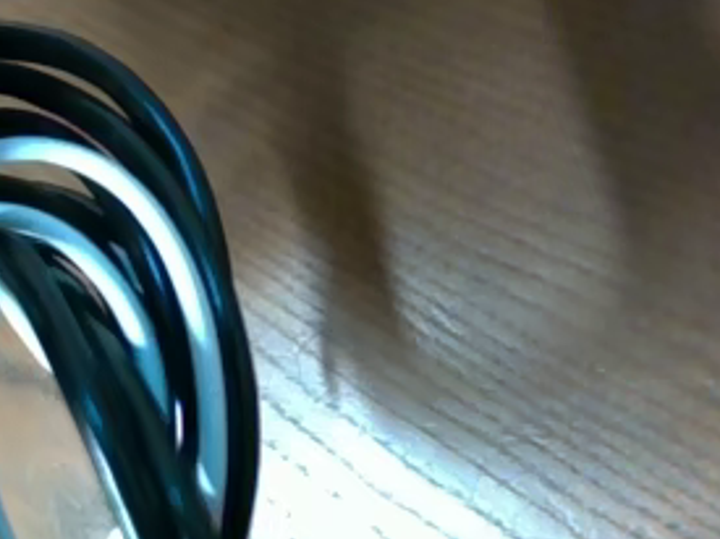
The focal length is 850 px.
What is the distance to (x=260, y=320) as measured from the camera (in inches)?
8.15

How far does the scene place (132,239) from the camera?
109mm

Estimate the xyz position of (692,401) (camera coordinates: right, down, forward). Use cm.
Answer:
(6.2, 2.6, 17.4)

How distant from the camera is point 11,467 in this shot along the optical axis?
0.24m

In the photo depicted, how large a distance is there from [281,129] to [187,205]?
3.88 inches

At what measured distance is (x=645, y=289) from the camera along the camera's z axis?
177 mm

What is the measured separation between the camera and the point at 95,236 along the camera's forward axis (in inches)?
4.33

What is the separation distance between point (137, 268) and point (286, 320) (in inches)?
3.80

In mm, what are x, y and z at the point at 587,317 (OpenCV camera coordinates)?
(44, 10, 181)

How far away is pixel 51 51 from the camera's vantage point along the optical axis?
0.364 ft

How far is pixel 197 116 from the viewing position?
0.703 ft

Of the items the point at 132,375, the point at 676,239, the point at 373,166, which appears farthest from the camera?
the point at 373,166

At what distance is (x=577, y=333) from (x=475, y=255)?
2.6cm

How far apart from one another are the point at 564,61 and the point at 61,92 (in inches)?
4.29

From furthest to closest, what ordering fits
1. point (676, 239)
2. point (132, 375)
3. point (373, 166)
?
point (373, 166) → point (676, 239) → point (132, 375)

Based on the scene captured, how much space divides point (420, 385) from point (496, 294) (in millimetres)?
26

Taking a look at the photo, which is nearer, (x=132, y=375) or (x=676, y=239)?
(x=132, y=375)

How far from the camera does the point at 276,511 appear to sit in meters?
0.20

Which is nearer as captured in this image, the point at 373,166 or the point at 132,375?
the point at 132,375

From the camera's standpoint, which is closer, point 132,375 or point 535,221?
point 132,375

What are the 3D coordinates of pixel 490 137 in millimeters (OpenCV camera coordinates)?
(26, -27, 189)

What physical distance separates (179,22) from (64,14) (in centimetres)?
3.9

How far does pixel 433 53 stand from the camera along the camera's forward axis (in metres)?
0.19
